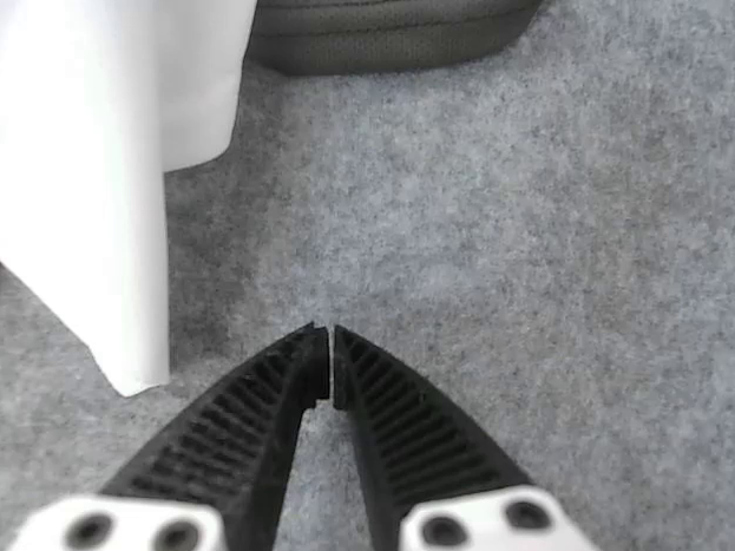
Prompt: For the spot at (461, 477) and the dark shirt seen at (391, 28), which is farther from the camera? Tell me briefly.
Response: Probably the dark shirt seen at (391, 28).

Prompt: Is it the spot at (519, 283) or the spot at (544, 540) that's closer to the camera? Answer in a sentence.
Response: The spot at (544, 540) is in front.

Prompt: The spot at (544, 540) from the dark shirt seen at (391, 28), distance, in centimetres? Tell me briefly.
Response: Roughly 11.6 centimeters.

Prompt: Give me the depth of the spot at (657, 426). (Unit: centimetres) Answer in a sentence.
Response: That's 14.5 centimeters.

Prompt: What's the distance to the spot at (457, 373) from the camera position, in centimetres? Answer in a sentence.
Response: I'd estimate 14.1 centimeters.

